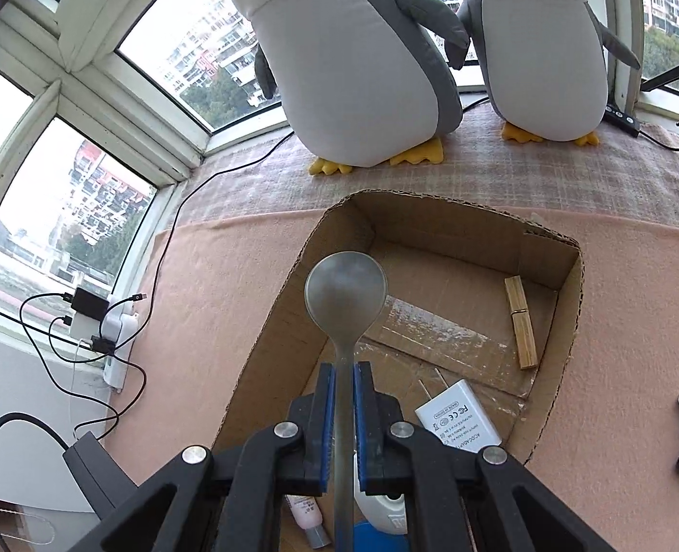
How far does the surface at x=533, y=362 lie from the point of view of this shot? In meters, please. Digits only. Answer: 0.144
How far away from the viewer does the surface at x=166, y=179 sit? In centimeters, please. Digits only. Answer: 52.0
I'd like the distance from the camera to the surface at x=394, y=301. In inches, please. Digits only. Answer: 8.7
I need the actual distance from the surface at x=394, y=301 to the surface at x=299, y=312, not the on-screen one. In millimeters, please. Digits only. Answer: 70
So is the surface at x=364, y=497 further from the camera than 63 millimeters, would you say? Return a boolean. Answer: true
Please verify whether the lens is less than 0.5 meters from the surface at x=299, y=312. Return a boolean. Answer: true
